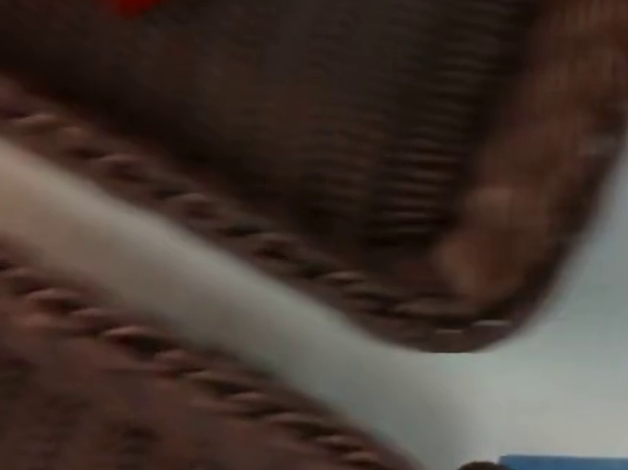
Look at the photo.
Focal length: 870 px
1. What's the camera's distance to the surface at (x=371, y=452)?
8.7 inches.
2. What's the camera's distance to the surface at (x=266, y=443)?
9.1 inches.
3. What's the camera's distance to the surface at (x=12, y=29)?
12.2 inches.
